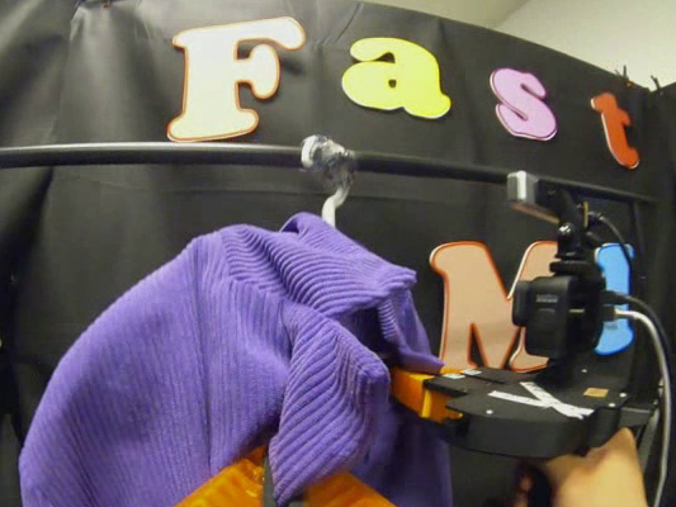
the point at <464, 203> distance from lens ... 0.756 m.
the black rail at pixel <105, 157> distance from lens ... 0.247 m.
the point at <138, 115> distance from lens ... 0.685 m.
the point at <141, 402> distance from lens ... 0.131 m.
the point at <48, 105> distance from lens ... 0.587 m.
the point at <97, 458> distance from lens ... 0.114 m.
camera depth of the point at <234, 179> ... 0.696 m.
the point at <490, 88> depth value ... 0.875 m.
